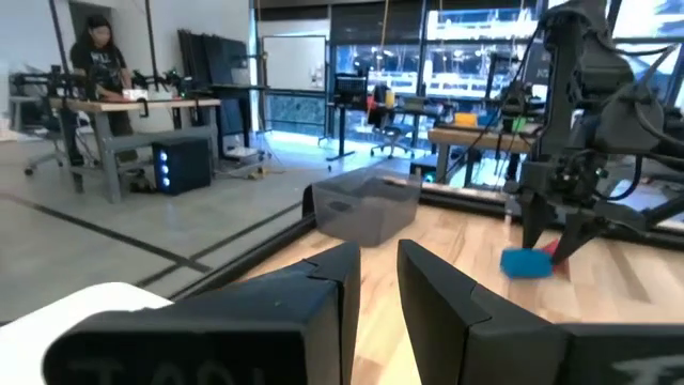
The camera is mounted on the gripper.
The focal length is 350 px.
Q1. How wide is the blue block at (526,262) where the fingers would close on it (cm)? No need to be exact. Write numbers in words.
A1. Four centimetres

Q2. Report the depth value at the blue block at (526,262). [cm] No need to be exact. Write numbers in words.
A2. Forty-nine centimetres

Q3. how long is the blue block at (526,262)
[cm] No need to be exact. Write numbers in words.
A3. Seven centimetres

